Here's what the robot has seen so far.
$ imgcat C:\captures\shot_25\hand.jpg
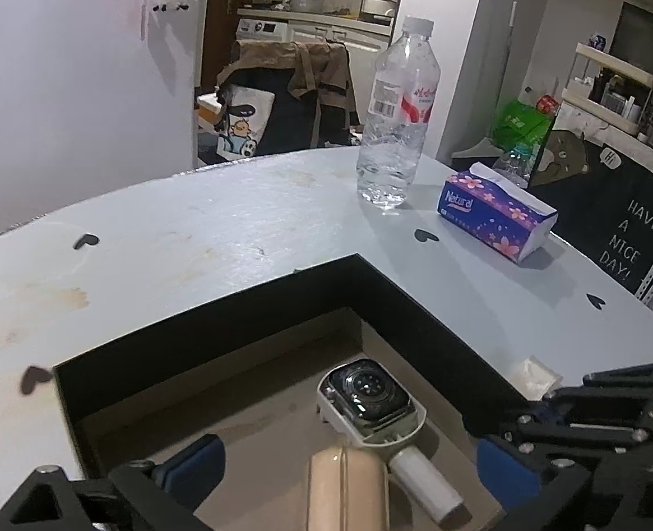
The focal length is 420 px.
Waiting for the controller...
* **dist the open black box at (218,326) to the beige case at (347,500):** 4.6 inches
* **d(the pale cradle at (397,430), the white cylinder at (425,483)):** 1.3 inches
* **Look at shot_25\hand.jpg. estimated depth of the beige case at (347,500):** 6.3 inches
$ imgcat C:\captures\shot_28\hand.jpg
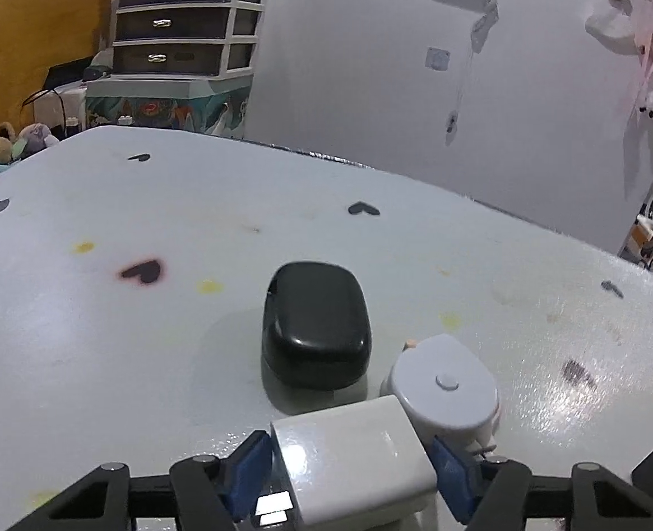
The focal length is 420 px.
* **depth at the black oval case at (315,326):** 7.3 inches
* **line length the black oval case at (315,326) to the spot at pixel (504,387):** 4.5 inches
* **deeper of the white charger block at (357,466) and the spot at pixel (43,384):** The spot at pixel (43,384)
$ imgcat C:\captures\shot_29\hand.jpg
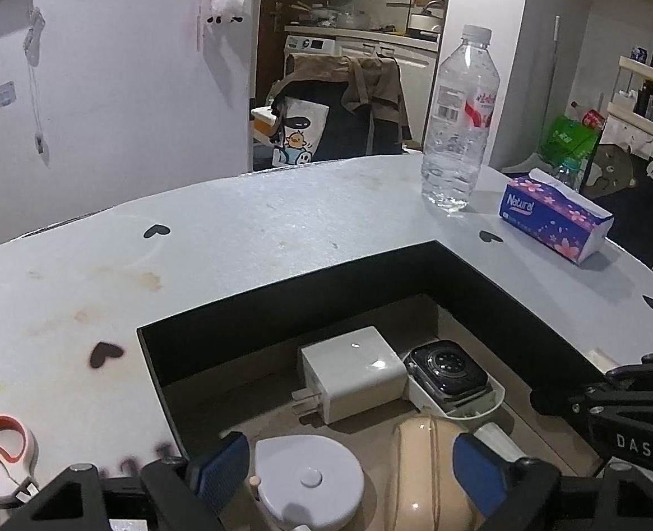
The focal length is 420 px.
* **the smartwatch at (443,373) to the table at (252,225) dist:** 10.3 inches
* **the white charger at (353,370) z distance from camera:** 8.8 inches
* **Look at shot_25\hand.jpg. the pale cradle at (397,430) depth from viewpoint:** 8.4 inches
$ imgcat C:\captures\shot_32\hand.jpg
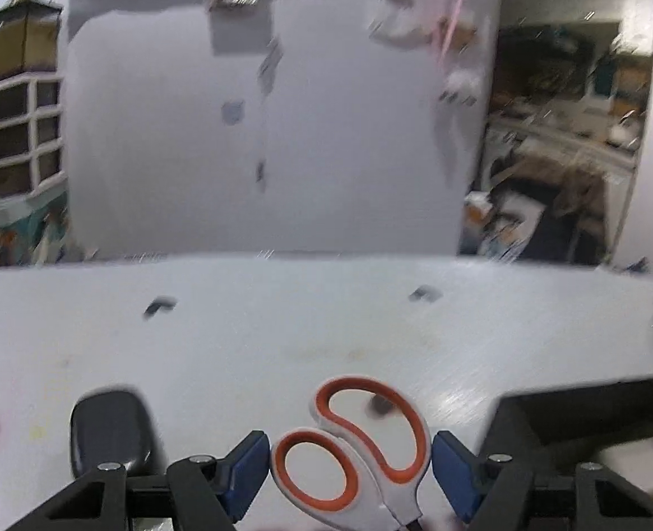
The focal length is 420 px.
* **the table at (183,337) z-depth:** 12.6 inches
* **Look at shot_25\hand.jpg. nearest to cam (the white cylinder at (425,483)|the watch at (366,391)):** The white cylinder
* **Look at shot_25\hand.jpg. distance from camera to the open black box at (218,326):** 9.0 inches
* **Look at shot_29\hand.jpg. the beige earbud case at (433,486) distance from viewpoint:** 6.0 inches
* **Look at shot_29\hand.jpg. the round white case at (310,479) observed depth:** 6.9 inches
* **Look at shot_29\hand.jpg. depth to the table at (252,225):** 16.4 inches
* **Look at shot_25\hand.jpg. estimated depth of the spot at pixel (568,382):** 11.5 inches
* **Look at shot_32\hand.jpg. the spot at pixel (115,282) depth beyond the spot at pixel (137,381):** 5.3 inches
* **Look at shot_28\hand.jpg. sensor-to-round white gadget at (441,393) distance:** 6.7 inches
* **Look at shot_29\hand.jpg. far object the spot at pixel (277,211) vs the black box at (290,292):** The spot at pixel (277,211)
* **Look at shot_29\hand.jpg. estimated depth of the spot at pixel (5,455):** 7.0 inches
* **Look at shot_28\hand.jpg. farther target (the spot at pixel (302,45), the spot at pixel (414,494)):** The spot at pixel (302,45)
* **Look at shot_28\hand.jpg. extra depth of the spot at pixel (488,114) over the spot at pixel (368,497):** 33.1 inches
